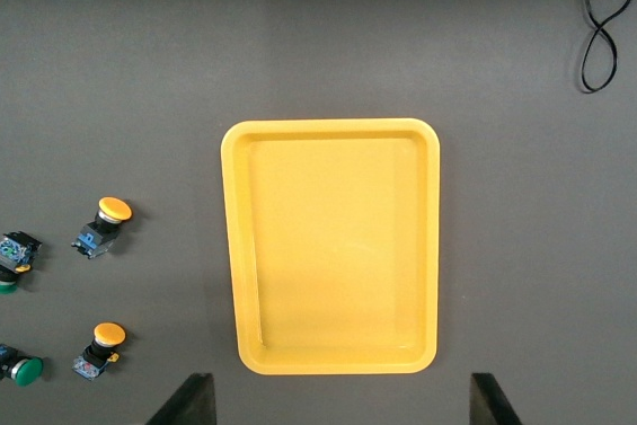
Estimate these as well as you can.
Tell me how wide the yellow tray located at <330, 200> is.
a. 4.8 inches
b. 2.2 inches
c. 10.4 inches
c

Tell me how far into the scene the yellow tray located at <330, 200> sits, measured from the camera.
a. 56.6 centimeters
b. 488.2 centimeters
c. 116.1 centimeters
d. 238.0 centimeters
a

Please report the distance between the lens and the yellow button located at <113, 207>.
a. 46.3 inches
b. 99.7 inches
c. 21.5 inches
c

